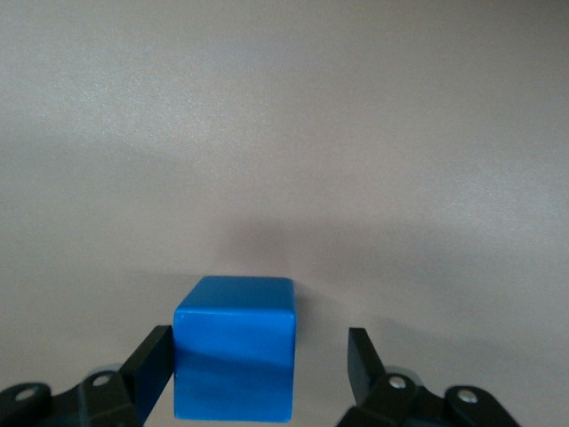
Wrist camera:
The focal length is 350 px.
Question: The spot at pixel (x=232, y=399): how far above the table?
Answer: 0.047 m

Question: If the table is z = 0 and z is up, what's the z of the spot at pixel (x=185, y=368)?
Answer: 0.047 m

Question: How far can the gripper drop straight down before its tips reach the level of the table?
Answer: 0.020 m

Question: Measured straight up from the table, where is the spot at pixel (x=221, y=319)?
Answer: 0.046 m

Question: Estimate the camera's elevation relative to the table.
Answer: 0.177 m

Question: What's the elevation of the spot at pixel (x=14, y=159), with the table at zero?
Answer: 0.000 m

